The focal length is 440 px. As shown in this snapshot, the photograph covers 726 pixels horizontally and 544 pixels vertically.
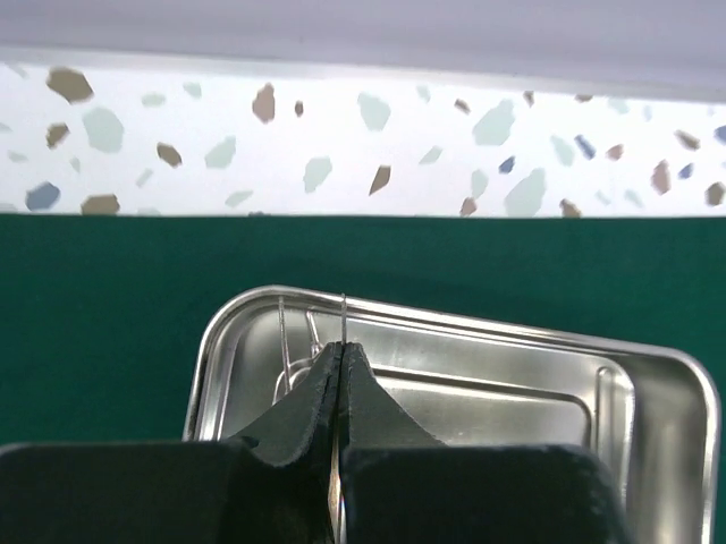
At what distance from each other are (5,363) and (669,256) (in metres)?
0.356

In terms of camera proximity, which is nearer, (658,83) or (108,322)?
(108,322)

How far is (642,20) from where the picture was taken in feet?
0.878

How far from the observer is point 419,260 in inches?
9.32

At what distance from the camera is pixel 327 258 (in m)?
0.229

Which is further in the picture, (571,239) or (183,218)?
(571,239)

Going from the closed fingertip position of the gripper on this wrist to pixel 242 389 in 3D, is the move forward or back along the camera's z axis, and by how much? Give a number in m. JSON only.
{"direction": "forward", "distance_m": 0.066}

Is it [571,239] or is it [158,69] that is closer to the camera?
[158,69]

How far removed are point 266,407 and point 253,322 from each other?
4.2 cm

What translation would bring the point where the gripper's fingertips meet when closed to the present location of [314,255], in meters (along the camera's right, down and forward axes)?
(-0.020, -0.035, 0.080)

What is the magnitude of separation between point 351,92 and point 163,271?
0.136 meters

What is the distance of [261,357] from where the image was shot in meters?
0.217

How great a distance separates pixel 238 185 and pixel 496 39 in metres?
0.171

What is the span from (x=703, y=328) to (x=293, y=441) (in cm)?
28.5

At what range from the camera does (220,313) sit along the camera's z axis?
0.203m

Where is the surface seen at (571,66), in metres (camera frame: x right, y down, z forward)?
(0.122, -0.127, 0.265)

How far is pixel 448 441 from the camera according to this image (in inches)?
9.09

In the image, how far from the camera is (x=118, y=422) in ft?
0.671

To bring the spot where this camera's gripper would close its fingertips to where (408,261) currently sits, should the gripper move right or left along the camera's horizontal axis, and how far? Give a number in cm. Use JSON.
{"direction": "right", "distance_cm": 2.9}

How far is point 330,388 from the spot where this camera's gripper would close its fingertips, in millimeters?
46

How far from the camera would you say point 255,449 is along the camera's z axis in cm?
6.7

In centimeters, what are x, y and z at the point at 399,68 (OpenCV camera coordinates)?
(1.7, -11.6, 24.7)

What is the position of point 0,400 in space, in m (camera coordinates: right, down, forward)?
(-0.167, 0.056, 0.197)

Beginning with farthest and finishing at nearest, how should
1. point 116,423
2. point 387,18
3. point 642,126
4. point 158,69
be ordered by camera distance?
point 642,126 → point 387,18 → point 158,69 → point 116,423

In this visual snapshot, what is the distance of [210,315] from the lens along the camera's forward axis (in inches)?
8.51

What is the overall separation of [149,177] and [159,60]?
6.2cm

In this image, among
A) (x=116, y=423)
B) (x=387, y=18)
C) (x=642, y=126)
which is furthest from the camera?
(x=642, y=126)
